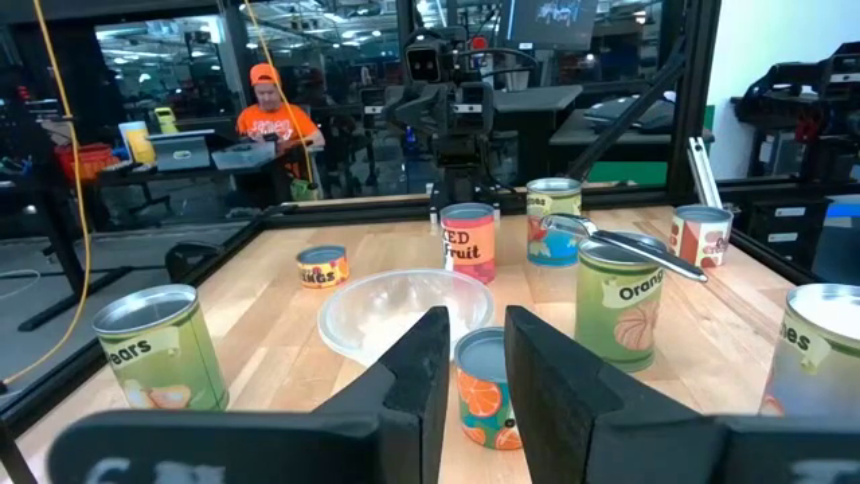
Relative to the jaws, the side-to-side position of the cans at x=628, y=301 is 13.8 cm right.
Only counting the approach direction, the cans at x=628, y=301 is forward of the fingertip plane by 20.3 cm.
